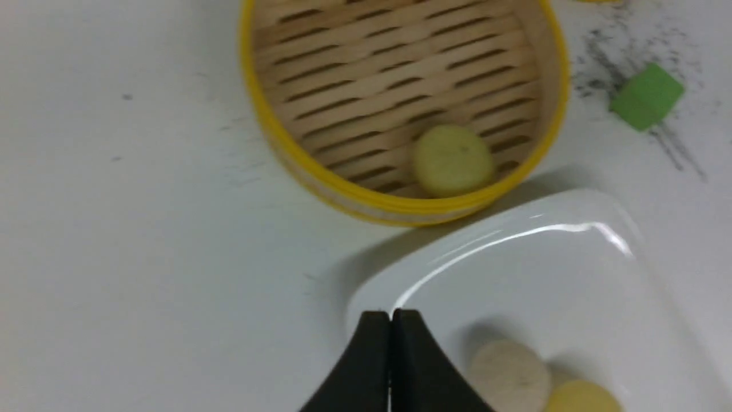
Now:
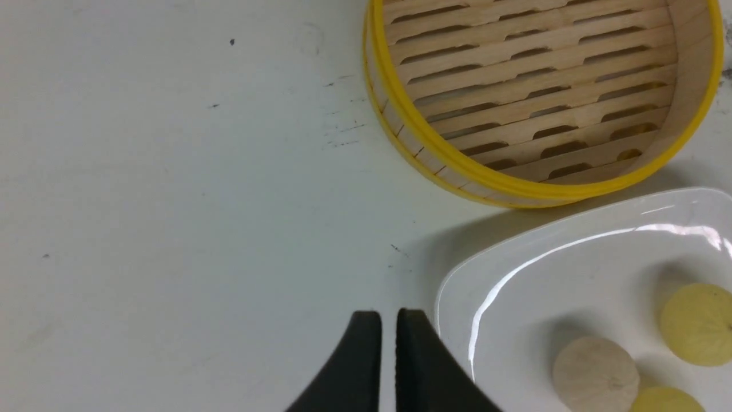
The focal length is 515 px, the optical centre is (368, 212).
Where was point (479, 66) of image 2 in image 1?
[359, 99]
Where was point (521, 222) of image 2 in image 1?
[422, 239]
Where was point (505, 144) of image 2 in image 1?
[393, 167]
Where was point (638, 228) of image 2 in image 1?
[534, 230]
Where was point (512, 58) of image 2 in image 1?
[388, 89]
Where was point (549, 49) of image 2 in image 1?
[421, 78]
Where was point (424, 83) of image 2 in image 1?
[309, 120]
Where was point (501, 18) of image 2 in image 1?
[373, 53]
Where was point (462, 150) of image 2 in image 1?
[351, 177]
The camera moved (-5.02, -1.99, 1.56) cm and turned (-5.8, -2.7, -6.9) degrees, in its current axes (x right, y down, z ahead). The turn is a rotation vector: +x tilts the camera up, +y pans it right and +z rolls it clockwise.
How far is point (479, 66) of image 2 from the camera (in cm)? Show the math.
Same point in image 1: (359, 99)
Lens distortion: small
With the camera's turn undone = (359, 99) rotated by (5.8, 2.7, 6.9) degrees = (401, 44)
Parallax in x = 401 − 479 = -78 px
Pixels from centre = 401 − 368 = 33 px
Depth = (focal length × move right − pixels from centre × move ahead) / parallax = (515 × (-5.02) − 33 × 1.56) / (-78) = (-2585.3 − 51.48) / (-78) = -2636.78 / (-78) = 33.8 cm
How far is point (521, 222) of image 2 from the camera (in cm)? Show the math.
Same point in image 1: (422, 239)
Lens distortion: small
With the camera's turn undone = (422, 239) rotated by (5.8, 2.7, 6.9) degrees = (446, 195)
Parallax in x = 446 − 521 = -75 px
Pixels from centre = 446 − 368 = 78 px
Depth = (focal length × move right − pixels from centre × move ahead) / parallax = (515 × (-5.02) − 78 × 1.56) / (-75) = (-2585.3 − 121.68) / (-75) = -2706.98 / (-75) = 36.1 cm
